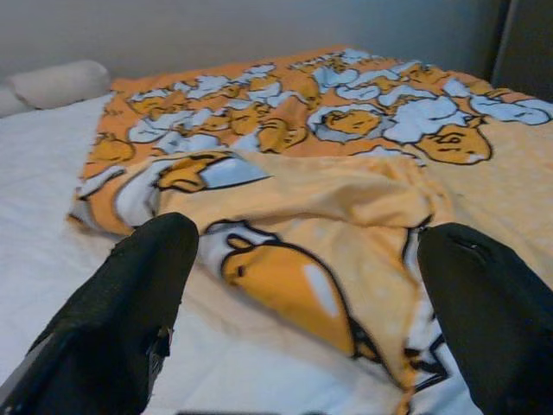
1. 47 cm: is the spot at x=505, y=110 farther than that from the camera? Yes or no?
yes
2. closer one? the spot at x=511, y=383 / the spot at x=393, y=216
The spot at x=511, y=383 is closer.
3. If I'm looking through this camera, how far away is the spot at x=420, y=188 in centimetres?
Looks like 36.9 cm.
